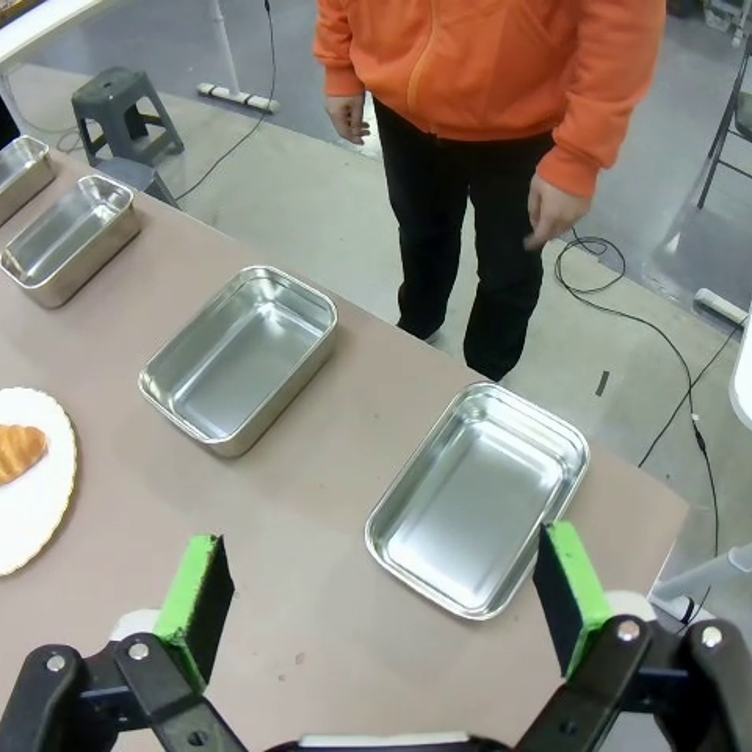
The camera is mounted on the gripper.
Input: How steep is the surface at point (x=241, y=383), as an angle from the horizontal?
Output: 2 deg
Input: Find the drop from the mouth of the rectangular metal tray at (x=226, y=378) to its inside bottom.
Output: 2.0 inches
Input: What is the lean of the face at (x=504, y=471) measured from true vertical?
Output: 88 deg
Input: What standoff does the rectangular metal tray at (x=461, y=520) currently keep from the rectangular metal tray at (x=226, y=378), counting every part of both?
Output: 4.9 inches
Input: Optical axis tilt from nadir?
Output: 31 deg
